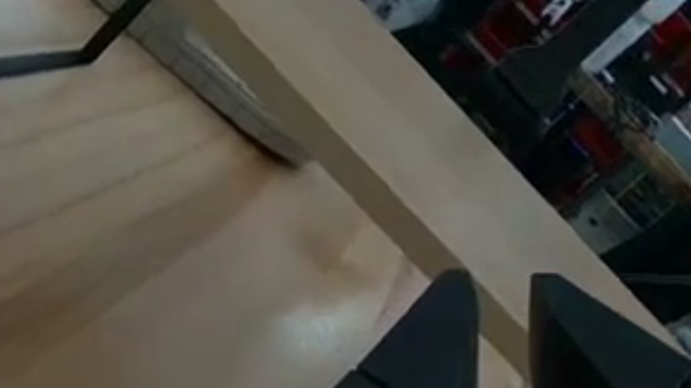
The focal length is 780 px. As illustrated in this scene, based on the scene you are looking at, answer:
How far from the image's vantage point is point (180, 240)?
43.2 cm

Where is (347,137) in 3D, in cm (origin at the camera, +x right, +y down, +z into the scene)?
(0.2, -1.9, 26.8)

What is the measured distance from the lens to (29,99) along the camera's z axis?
42.3cm

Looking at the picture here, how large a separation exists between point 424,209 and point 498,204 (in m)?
0.119

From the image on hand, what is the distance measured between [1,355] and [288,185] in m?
0.303

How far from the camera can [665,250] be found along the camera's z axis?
57.92 inches

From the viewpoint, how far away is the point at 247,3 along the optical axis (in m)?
0.301

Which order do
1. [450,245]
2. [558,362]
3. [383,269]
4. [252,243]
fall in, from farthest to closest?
[383,269] > [252,243] > [450,245] > [558,362]

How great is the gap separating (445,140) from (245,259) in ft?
0.488

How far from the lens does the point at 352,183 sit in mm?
264

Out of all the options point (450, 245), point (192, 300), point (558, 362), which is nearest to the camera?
point (558, 362)

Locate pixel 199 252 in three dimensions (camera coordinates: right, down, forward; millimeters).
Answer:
(-79, 32, 438)

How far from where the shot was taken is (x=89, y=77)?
483 millimetres

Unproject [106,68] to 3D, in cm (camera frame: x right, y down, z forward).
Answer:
(-14.8, -7.9, 50.5)

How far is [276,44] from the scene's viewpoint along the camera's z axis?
290 millimetres

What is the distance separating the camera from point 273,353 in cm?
42.4

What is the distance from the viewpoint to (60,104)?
44.1cm

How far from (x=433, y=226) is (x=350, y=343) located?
23.6 centimetres

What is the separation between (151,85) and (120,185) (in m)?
0.127

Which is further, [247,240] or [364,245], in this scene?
[364,245]

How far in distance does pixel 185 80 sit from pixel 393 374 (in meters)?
0.530

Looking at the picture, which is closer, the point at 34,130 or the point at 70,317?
the point at 70,317

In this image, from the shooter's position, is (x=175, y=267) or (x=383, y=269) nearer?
(x=175, y=267)
